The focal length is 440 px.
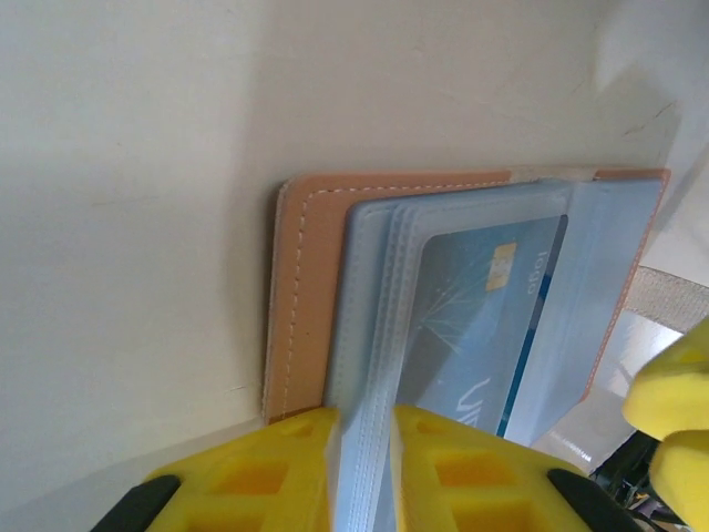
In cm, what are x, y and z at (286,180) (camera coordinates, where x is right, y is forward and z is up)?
(-1.1, 7.0, 1.4)

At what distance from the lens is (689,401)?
3.96 inches

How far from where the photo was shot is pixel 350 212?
7.4 centimetres

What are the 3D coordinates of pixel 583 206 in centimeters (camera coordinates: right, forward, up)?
(6.5, 12.3, 1.7)

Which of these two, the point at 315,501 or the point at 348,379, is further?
the point at 348,379

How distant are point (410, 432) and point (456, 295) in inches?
1.32

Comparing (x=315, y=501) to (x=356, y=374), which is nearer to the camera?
(x=315, y=501)

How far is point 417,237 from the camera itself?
3.21 inches

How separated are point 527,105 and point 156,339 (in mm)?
93

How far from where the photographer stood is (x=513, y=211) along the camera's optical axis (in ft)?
0.329

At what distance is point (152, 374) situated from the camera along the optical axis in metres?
0.068

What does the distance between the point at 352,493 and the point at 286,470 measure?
0.134 ft

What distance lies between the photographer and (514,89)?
96mm

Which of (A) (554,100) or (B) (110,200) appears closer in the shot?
(B) (110,200)

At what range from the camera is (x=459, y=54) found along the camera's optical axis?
0.083 m

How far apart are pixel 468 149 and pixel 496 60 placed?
0.019m

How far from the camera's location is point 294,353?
7.9 centimetres

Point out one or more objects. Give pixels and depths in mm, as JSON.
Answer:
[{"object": "blue credit card", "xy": [476, 321], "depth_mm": 107}]
